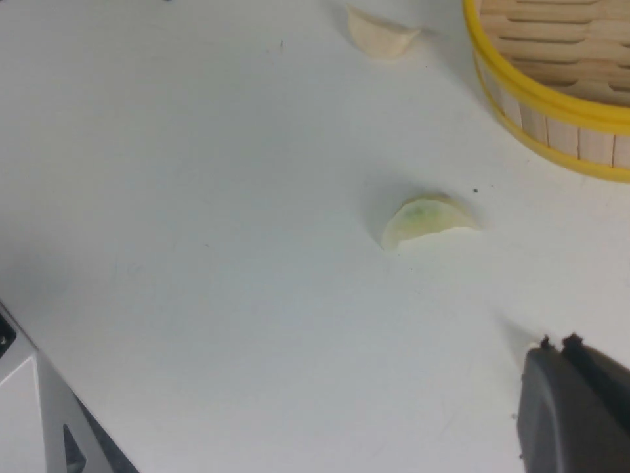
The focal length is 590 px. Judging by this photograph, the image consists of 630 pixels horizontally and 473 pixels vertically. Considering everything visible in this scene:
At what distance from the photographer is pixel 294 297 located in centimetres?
40.2

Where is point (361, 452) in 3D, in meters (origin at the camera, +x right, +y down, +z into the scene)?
(0.027, 0.126, 0.345)

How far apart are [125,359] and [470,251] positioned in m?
0.259

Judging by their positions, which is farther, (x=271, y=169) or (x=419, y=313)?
(x=271, y=169)

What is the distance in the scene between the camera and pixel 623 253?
0.331 m

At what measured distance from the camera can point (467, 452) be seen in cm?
32.3

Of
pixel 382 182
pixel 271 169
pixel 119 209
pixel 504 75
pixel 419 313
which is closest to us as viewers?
pixel 504 75

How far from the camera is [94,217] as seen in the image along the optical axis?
0.508 metres

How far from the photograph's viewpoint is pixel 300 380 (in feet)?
1.240

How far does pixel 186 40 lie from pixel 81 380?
1.009 ft

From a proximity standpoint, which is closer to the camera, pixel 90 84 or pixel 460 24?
pixel 460 24

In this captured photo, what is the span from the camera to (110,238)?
49.1 cm

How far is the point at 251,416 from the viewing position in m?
0.382

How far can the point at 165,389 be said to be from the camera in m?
0.416

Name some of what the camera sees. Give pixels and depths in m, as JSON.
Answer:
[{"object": "greenish dumpling", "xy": [428, 221], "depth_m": 0.374}, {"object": "steamer", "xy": [590, 112], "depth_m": 0.301}]

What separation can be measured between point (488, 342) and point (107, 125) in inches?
15.24

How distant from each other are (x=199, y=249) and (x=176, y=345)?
74 millimetres

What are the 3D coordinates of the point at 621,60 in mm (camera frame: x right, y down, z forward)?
(176, -101, 342)
